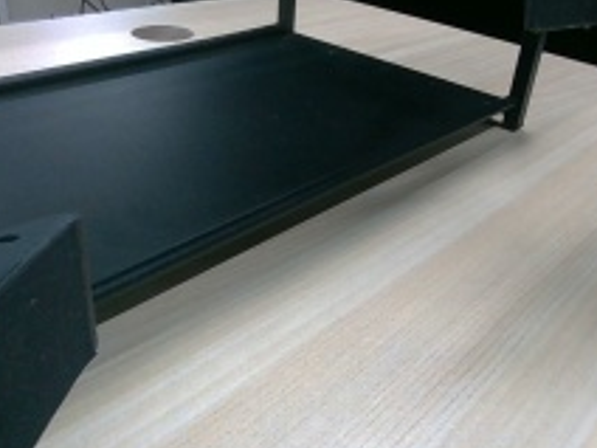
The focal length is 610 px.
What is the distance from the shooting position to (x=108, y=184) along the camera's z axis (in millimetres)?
264

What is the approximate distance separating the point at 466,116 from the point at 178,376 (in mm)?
224

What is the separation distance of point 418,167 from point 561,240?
0.09 meters

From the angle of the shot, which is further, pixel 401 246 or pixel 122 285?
pixel 401 246

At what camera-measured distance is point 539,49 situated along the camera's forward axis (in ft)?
1.10

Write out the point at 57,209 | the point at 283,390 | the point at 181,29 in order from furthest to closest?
the point at 181,29
the point at 57,209
the point at 283,390

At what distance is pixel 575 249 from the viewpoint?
259mm

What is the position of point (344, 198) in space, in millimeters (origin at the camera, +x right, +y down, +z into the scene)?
(22, -12, 286)

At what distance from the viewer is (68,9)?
1686 millimetres

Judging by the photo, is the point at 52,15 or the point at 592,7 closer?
the point at 592,7

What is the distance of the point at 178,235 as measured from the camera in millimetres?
236

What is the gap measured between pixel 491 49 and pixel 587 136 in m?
0.19

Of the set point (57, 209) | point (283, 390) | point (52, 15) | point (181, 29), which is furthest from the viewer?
point (52, 15)

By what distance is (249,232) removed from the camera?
23.5cm

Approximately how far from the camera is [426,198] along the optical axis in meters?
0.29

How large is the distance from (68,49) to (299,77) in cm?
18.2

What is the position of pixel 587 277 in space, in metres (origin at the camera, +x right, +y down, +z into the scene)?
(0.117, 0.022, 0.242)

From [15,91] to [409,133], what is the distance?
0.22m

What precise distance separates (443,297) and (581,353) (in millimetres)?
51

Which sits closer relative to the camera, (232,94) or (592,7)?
(592,7)

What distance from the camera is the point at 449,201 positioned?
290mm

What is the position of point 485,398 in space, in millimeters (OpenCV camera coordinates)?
(57, 53, 186)

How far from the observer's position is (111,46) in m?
0.46
